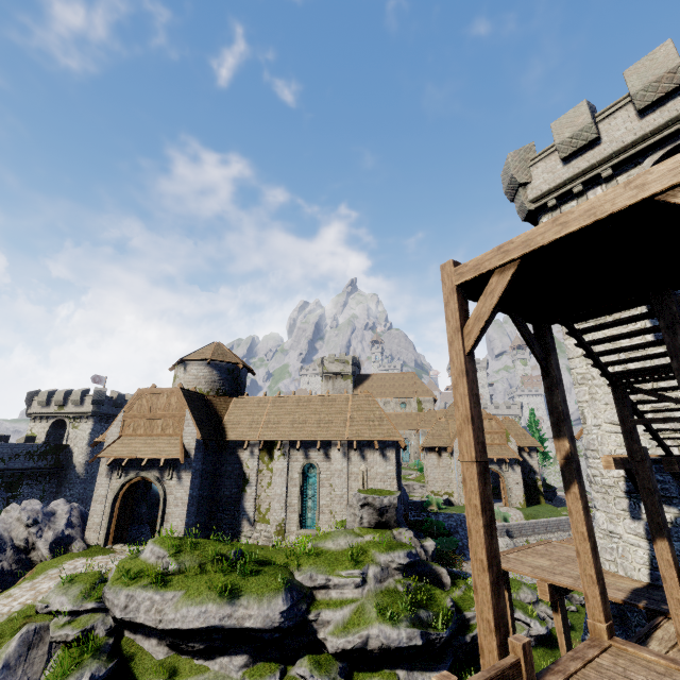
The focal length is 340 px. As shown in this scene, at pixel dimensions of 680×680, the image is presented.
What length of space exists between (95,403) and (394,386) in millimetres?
47056

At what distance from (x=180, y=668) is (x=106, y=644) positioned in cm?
274

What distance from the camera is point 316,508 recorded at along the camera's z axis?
21266mm

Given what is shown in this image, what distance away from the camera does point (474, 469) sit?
477 centimetres

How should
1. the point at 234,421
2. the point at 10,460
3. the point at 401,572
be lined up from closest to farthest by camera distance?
the point at 401,572 → the point at 234,421 → the point at 10,460

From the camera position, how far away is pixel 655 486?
7176 millimetres

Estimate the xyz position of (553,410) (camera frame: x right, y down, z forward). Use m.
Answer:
(4.24, 1.41, 6.77)

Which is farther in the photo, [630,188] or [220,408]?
[220,408]

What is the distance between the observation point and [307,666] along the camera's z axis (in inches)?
470

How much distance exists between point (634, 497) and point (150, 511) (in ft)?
103

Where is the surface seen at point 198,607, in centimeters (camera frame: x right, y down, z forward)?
(-501, 944, 1202)

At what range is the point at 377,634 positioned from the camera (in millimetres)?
12719

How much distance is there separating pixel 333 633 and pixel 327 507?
26.8 ft

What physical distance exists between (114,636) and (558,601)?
50.3 ft

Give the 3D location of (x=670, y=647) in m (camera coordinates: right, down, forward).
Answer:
(6.45, 6.00, 6.63)

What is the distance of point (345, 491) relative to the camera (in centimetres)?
2078

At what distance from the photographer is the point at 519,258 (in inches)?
191

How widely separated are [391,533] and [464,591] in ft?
15.2

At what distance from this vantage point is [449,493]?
3844cm

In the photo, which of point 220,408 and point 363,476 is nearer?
point 363,476

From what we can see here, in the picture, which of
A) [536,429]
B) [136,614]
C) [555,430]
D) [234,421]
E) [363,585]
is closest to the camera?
[555,430]

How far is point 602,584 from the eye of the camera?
19.2ft

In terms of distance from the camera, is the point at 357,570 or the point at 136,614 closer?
the point at 136,614
